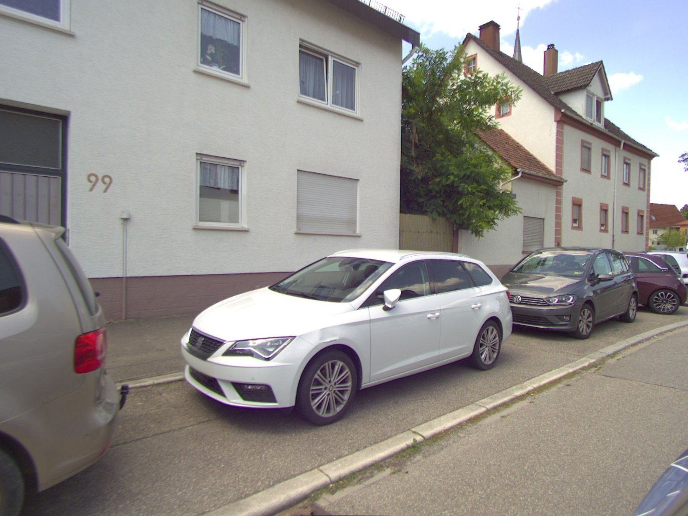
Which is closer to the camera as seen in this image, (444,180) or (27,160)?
(27,160)

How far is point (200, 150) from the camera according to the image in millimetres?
8249

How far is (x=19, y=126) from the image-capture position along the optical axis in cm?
668

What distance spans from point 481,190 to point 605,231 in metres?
12.8

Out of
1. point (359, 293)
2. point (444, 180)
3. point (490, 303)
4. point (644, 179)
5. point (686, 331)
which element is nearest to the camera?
point (359, 293)

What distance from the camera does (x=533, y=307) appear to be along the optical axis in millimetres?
7225

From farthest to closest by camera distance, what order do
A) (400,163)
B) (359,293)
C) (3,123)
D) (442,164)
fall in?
(442,164) > (400,163) > (3,123) > (359,293)

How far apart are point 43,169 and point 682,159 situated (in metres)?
26.3

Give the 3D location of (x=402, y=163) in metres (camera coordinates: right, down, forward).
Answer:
(1.71, -2.66, 12.49)

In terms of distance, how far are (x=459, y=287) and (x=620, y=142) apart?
2293 centimetres

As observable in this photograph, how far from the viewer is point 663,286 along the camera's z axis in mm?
10645

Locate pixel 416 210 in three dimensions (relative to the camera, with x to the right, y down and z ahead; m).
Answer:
(2.37, -1.50, 13.85)

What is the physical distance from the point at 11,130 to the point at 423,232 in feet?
33.0

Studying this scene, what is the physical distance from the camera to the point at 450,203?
1362 centimetres

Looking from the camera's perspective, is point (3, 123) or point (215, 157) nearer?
point (3, 123)

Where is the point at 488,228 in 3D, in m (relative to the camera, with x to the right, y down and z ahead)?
(5.08, -0.97, 14.98)

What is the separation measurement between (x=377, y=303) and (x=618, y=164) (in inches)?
931

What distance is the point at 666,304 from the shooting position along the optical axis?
35.3 feet

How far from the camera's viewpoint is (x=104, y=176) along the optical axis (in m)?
7.13

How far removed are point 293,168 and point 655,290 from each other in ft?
30.7

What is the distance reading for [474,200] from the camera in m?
12.3

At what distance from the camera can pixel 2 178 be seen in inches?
258

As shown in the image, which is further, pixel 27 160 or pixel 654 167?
pixel 654 167
